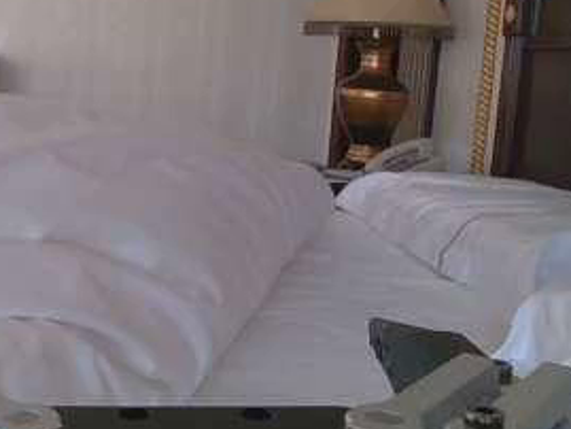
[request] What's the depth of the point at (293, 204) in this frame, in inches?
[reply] 42.5 in
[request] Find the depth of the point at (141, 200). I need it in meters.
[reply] 0.674 m
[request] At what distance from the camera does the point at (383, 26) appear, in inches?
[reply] 92.2 in
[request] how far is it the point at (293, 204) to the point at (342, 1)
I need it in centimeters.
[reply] 142.8 cm
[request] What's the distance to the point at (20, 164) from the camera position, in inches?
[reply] 23.3 in
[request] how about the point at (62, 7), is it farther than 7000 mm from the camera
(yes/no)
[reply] no
